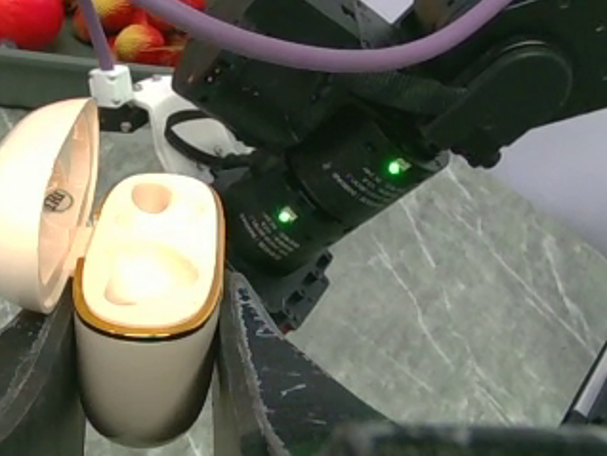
**Question:** What's the camera's distance to the beige charging case at pixel x=147, y=277?
A. 11.7 cm
B. 5.9 cm
C. 23.2 cm
D. 45.9 cm
**Answer:** A

**Question:** does the point at x=354, y=0 sit further than 10 cm away from the lens
A. No
B. Yes
**Answer:** B

**Question:** Is it the point at x=104, y=82 or the point at x=543, y=336 that's closer to the camera?
A. the point at x=543, y=336
B. the point at x=104, y=82
**Answer:** B

**Question:** Report the depth value at the point at x=506, y=369.
A. 58.3 cm
B. 100.8 cm
**Answer:** A

